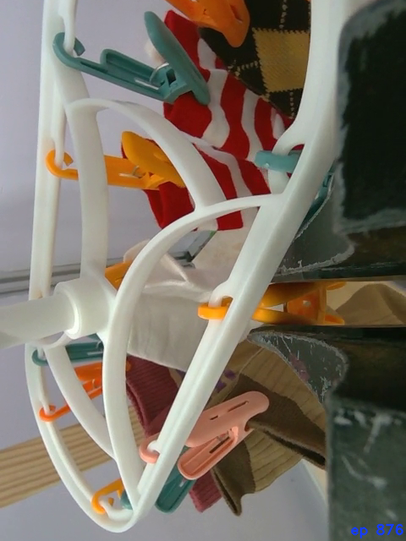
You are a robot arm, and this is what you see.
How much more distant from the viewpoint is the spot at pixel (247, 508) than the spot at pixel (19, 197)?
0.120 m

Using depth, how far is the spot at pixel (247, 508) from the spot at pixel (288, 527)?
0.092 m

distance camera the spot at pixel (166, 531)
0.522 m

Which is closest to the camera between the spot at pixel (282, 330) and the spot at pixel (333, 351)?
The spot at pixel (333, 351)

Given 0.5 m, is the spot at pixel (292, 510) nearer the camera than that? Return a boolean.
False

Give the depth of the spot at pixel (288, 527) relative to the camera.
0.628 m

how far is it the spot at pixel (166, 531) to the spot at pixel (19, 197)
0.523 m

